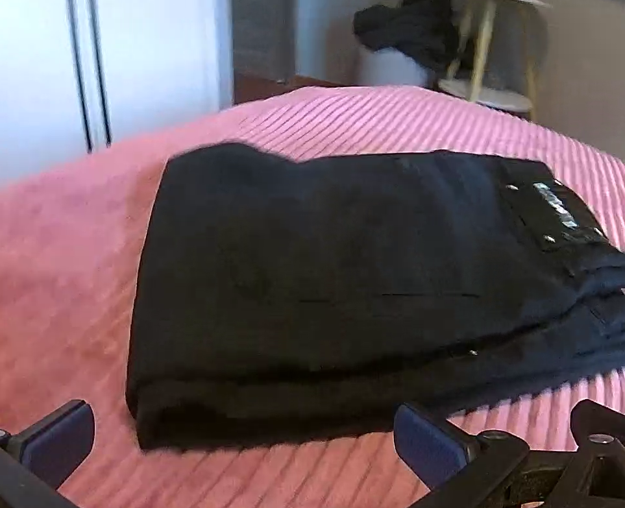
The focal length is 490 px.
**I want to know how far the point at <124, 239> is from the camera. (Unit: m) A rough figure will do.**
0.34 m

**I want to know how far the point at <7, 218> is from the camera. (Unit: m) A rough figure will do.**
0.36 m

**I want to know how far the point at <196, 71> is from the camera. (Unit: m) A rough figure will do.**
1.36 m

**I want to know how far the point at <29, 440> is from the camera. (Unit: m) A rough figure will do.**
0.09 m

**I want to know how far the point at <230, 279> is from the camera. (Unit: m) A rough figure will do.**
0.25 m

